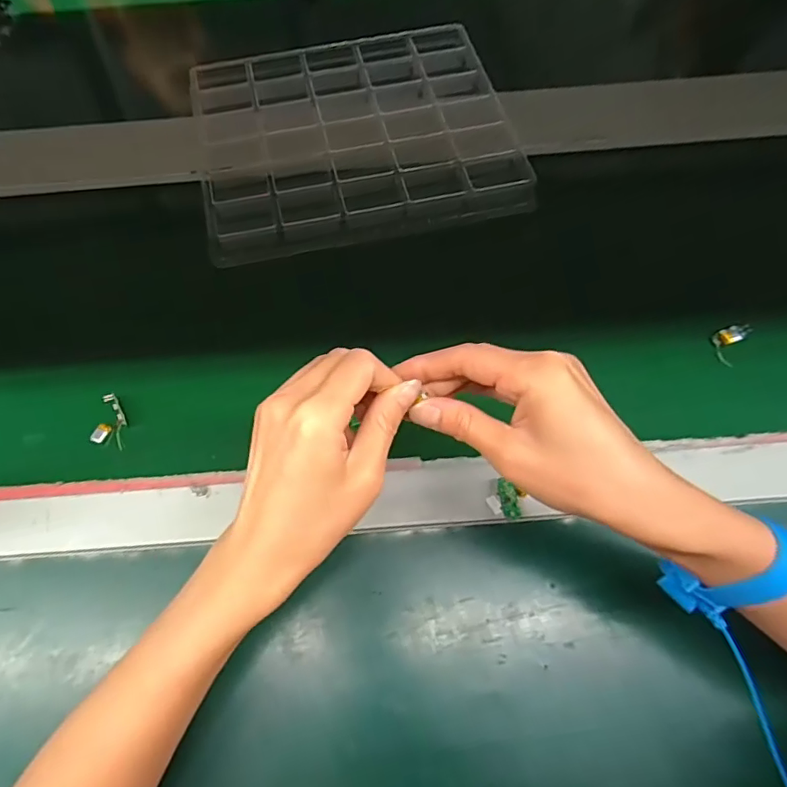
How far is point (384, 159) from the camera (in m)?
0.502
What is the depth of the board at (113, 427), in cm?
41.6
